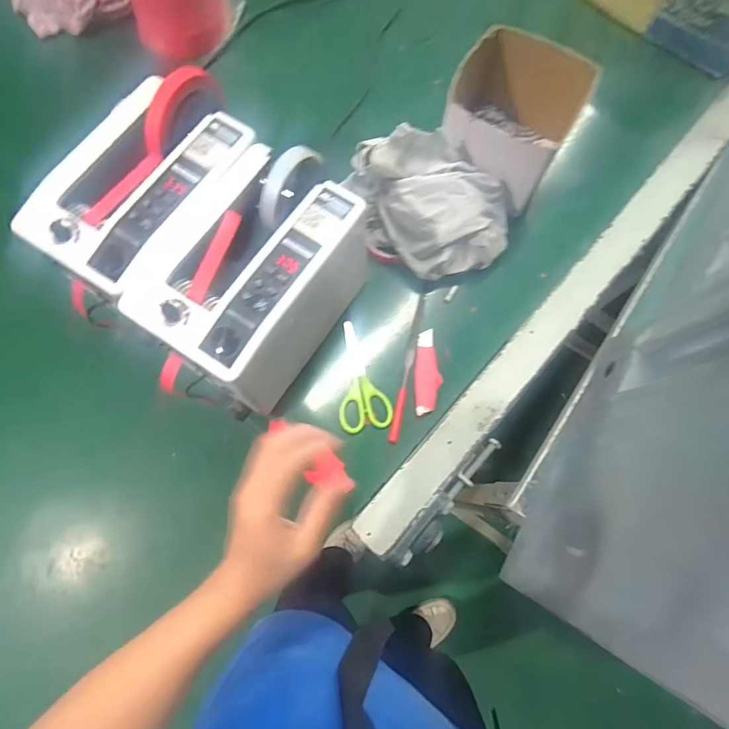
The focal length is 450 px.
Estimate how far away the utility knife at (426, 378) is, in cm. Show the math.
Opposite edges: (428, 329), (428, 413)
Physical size parallel to the image plane: about 9.6 cm
Apparent size = 413 - 329 = 84 px
Distance from the camera = focal length * physical size / apparent size = 450 * 9.6 / 84 = 51.4 cm
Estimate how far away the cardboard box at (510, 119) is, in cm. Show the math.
Opposite edges: (599, 65), (511, 210)
Physical size parallel to the image plane: about 20.4 cm
Apparent size = sqrt((599 - 511)^2 + (210 - 65)^2) = 170 px
Distance from the camera = focal length * physical size / apparent size = 450 * 20.4 / 170 = 54.0 cm
